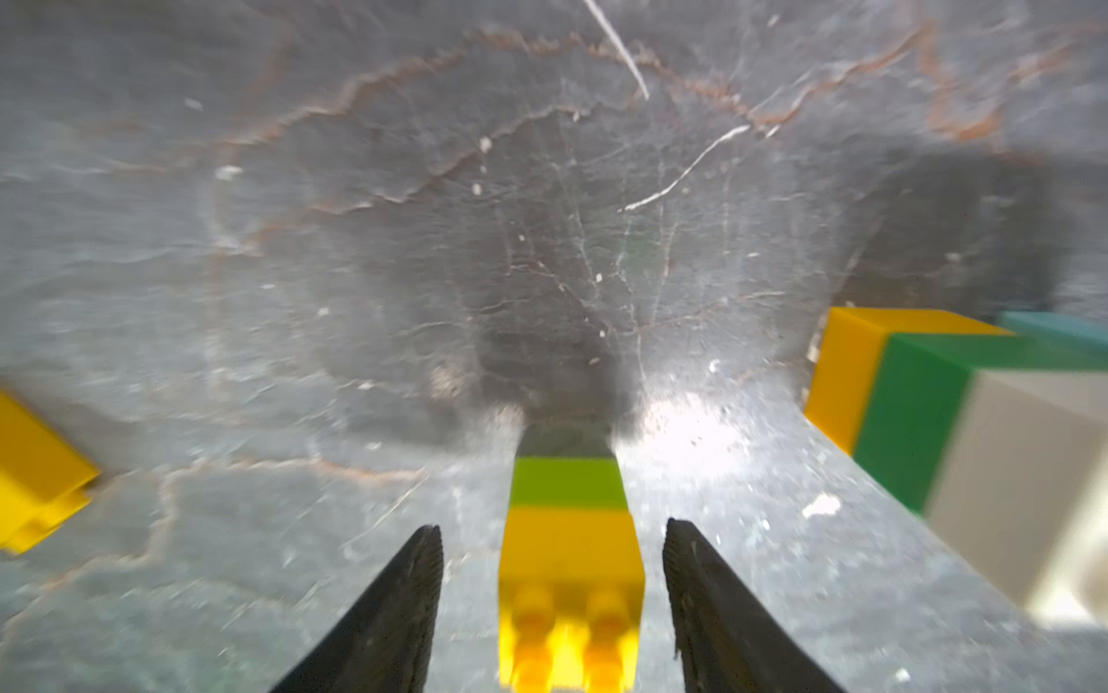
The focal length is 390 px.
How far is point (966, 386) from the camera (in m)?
0.069
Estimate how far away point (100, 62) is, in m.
0.087
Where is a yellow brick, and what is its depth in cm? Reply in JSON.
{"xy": [571, 559], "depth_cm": 8.5}
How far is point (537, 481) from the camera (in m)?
0.108
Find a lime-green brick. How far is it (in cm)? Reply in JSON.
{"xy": [551, 482], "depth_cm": 10.8}
